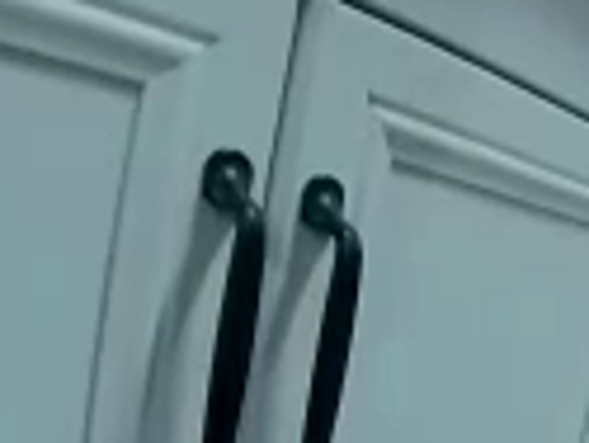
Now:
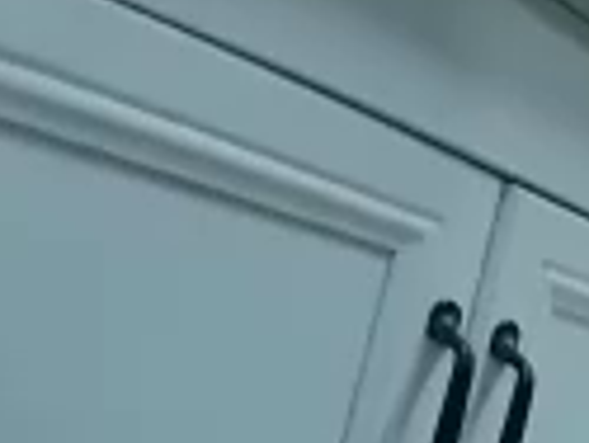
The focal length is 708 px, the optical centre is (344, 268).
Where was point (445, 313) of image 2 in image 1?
[227, 166]
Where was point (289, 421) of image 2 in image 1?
[11, 327]
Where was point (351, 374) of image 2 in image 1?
[98, 249]
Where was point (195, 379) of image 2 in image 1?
out of view
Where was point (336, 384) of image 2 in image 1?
[76, 271]
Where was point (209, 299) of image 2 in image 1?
out of view
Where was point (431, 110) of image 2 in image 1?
out of view
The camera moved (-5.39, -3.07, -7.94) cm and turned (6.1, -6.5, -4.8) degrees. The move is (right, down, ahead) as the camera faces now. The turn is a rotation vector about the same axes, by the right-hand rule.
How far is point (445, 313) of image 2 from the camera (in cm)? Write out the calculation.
Same point in image 1: (227, 166)
Lens distortion: small
Without the rotation = (227, 166) rotated by (-6.1, 6.5, 4.8) degrees = (315, 237)
Disparity in x = 315 - 445 = -130 px
Pixels from centre = 315 - 344 = -29 px
Depth = (focal length · move right - pixels from centre · move ahead) / disparity = (708 · (-5.39) - (-29) · (-7.94)) / (-130) = (-3816.12 - 230.26) / (-130) = -4046.38 / (-130) = 31.1 cm
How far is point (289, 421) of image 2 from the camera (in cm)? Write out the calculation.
Same point in image 1: (11, 327)
Lens distortion: too large to triangulate
Depth ≈ 28.0 cm
